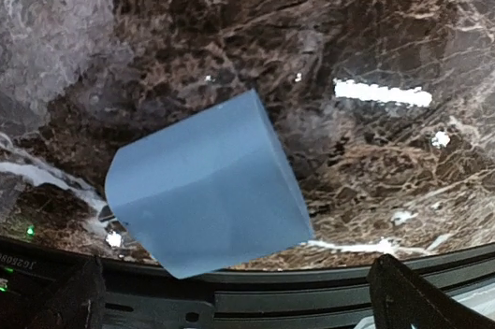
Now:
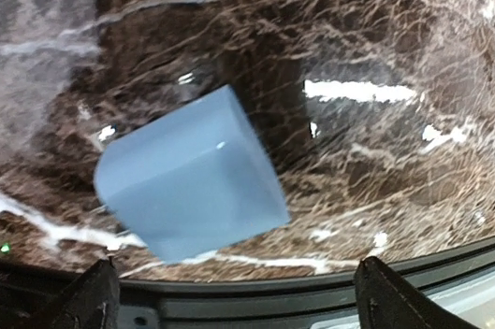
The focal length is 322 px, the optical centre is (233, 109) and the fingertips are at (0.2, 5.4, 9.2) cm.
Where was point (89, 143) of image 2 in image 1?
[182, 96]
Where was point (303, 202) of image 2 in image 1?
[396, 178]
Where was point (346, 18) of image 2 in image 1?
out of view
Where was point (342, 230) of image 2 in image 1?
[421, 212]
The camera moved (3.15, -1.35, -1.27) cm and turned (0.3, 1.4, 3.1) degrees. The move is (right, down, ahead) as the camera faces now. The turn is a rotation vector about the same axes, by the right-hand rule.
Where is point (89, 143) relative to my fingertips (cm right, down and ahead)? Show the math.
In image 1: (182, 96)
Lens distortion: too large to triangulate
Estimated depth ≈ 9.9 cm
Right of the camera ≈ -4.8 cm
Down from the camera ≈ 1.1 cm
From the fingertips = (right, down, depth) − fingertips = (-4.8, 1.1, 9.9) − (0.2, 5.4, 9.2) = (-5.0, -4.3, 0.7) cm
Is that point where the fingertips would close? no
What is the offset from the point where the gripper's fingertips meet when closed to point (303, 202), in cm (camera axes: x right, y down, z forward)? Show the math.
In image 1: (396, 178)
Lens distortion: too large to triangulate
Estimated depth ≈ 12.0 cm
Right of the camera ≈ 2.7 cm
Down from the camera ≈ 3.6 cm
From the fingertips = (right, down, depth) − fingertips = (2.7, 3.6, 12.0) − (0.2, 5.4, 9.2) = (2.5, -1.8, 2.8) cm
Is that point where the fingertips would close? no
